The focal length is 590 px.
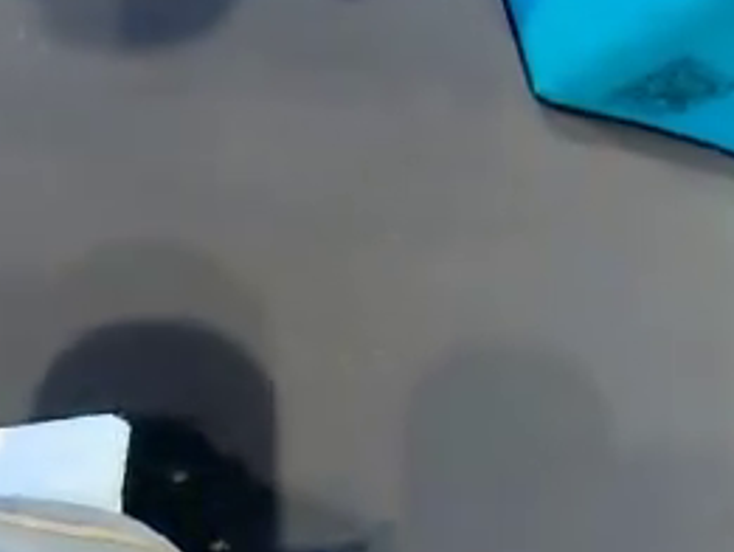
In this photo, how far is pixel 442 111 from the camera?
0.20 metres

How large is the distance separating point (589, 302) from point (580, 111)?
7.7 cm

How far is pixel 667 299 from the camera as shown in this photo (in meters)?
0.23

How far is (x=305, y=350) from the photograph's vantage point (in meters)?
0.17

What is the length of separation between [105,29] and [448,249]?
0.13m

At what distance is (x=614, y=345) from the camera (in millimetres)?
210

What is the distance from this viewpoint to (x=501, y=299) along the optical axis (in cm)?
19.5

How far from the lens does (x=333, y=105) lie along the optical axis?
0.613ft

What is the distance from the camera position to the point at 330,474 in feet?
0.55

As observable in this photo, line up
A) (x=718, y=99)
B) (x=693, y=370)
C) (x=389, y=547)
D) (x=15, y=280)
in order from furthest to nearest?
(x=693, y=370) → (x=718, y=99) → (x=389, y=547) → (x=15, y=280)

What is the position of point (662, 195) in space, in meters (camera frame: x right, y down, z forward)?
(0.127, -0.042, 0.233)

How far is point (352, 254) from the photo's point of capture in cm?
18.0

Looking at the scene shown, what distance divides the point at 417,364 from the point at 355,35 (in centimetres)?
11.3

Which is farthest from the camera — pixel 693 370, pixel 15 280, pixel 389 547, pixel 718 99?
pixel 693 370

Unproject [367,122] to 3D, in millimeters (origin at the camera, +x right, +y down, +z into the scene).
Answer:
(1, -50, 190)

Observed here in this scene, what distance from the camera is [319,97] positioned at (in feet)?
0.61

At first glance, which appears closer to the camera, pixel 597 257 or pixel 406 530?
pixel 406 530

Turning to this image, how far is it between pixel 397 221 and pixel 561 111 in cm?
9.0

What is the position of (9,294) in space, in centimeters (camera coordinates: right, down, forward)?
(-9.8, 0.0, 14.5)

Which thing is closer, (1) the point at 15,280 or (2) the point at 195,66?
(1) the point at 15,280

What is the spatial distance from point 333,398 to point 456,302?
0.05 m

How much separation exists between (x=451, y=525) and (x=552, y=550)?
0.04 metres
